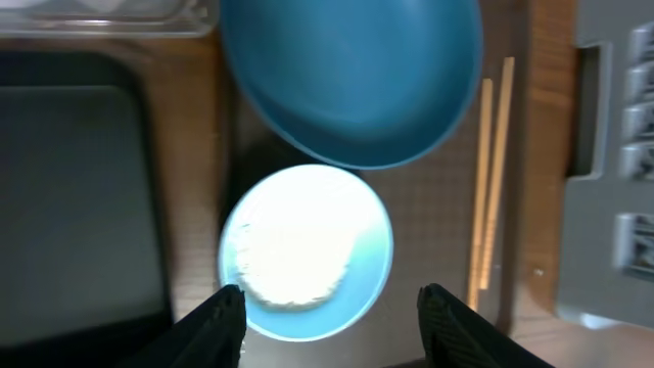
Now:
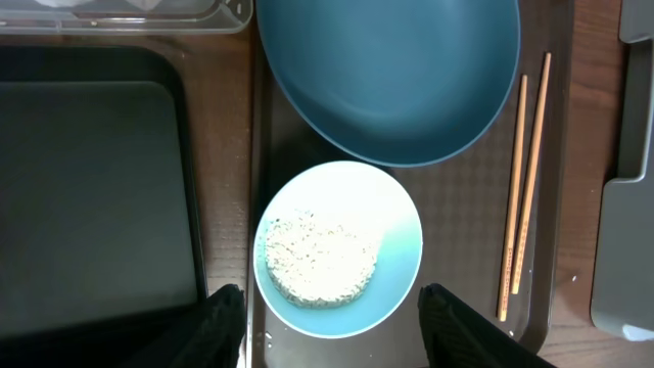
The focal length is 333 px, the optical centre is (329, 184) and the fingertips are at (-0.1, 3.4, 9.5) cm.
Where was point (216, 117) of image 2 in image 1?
[180, 121]
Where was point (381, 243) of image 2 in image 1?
[353, 245]
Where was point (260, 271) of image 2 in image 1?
[230, 277]
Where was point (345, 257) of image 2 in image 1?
[317, 259]
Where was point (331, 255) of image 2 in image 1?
[302, 258]
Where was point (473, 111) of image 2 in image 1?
[437, 114]
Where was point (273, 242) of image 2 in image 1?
[242, 247]
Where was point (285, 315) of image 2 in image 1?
[256, 320]
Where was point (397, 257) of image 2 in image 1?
[368, 258]
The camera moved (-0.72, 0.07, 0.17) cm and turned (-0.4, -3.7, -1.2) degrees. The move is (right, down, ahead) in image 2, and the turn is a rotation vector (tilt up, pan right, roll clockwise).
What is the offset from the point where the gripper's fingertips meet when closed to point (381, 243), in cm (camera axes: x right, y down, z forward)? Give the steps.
In image 1: (353, 245)
Lens distortion: small
With the camera's turn undone = (353, 245) rotated by (0.4, 3.7, 1.2) degrees = (373, 244)
Shift in x = 373 - 381 = -8 px, too small to triangulate
Depth ≈ 26.8 cm
Right of the camera = (x - centre x) · depth / focal length = (381 - 329) · 26.8 / 333 = 4.2 cm
Down from the camera = (y - centre y) · depth / focal length = (243 - 184) · 26.8 / 333 = 4.7 cm
Offset = (right, down, depth) - fingertips = (4.2, 4.7, 26.8) - (-0.1, 3.4, 9.5) = (4.3, 1.3, 17.3) cm
Would the fingertips close on that exact spot? no
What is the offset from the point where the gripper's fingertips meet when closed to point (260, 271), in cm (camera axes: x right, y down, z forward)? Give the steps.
In image 1: (230, 277)
Lens distortion: small
With the camera's turn undone = (230, 277) rotated by (0.4, 3.7, 1.2) degrees = (251, 271)
Shift in x = 251 - 260 = -9 px, too small to triangulate
Depth ≈ 21.5 cm
Right of the camera = (x - centre x) · depth / focal length = (260 - 329) · 21.5 / 333 = -4.5 cm
Down from the camera = (y - centre y) · depth / focal length = (271 - 184) · 21.5 / 333 = 5.6 cm
Offset = (right, down, depth) - fingertips = (-4.5, 5.6, 21.5) - (-0.1, 3.4, 9.5) = (-4.4, 2.2, 12.0) cm
Would the fingertips close on that exact spot? no
